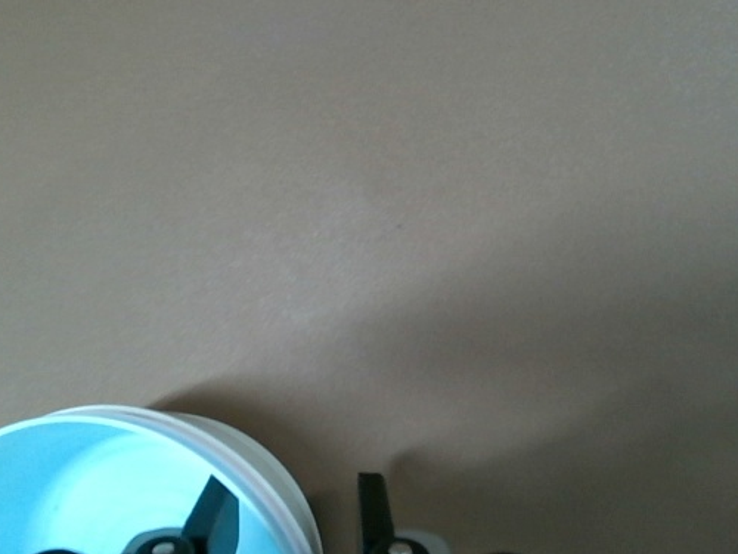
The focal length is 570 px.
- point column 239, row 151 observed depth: 19cm
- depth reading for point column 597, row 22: 18cm
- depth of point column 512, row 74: 18cm
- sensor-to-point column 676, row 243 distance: 18cm
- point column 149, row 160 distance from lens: 19cm
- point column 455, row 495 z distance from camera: 18cm
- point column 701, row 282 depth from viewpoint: 17cm
